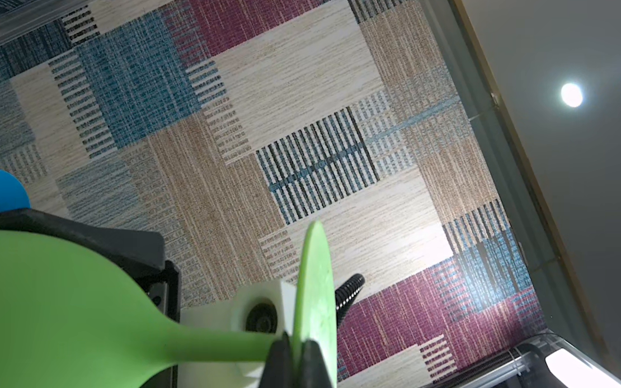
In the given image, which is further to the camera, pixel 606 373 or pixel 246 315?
pixel 606 373

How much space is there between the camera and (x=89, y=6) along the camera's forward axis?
0.72 metres

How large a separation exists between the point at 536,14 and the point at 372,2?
5.546 ft

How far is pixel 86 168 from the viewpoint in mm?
761

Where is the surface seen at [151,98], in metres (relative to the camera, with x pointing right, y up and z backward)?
(-0.330, 0.187, -0.748)

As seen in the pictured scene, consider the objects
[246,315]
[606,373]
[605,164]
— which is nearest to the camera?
[246,315]

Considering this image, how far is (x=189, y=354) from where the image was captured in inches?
4.82

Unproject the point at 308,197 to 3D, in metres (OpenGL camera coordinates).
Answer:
(-0.007, -0.003, -0.788)

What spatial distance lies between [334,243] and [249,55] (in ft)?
1.33

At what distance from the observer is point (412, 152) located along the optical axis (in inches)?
30.87

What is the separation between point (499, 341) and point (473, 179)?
0.34 m

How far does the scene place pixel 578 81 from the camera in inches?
74.90

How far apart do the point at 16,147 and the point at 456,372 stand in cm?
102.5

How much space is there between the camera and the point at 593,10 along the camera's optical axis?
64.42 inches

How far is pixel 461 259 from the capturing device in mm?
825

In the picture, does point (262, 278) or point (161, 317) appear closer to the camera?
point (161, 317)

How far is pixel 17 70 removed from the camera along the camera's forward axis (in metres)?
0.73

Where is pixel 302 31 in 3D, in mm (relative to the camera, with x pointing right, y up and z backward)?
(-19, 317, -744)

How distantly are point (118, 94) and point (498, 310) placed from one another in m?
0.91

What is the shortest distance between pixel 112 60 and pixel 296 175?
439 mm

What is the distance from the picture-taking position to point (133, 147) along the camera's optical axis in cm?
75.9

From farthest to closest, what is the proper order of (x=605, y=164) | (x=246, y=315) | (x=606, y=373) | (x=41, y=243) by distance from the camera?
(x=605, y=164), (x=606, y=373), (x=246, y=315), (x=41, y=243)

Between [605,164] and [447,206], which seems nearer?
[447,206]
